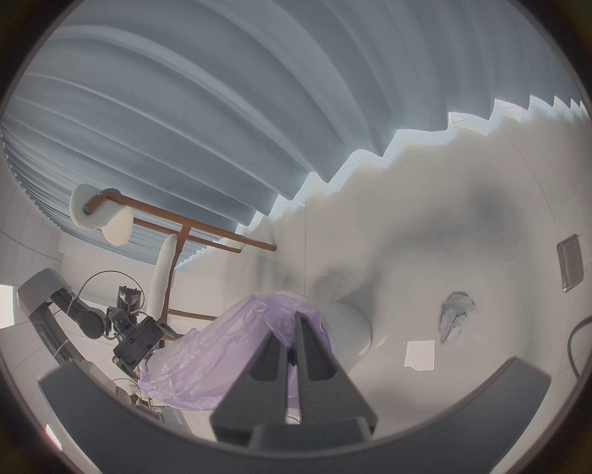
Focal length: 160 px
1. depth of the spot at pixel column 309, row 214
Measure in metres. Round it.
0.66 metres
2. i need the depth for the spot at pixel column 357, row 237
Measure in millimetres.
478 millimetres
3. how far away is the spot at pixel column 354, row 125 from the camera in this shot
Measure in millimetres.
402 millimetres
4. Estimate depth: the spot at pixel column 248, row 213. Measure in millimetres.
902 millimetres
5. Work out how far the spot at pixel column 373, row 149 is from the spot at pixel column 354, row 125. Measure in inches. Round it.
4 inches
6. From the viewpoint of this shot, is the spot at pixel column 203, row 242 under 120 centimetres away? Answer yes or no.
Yes
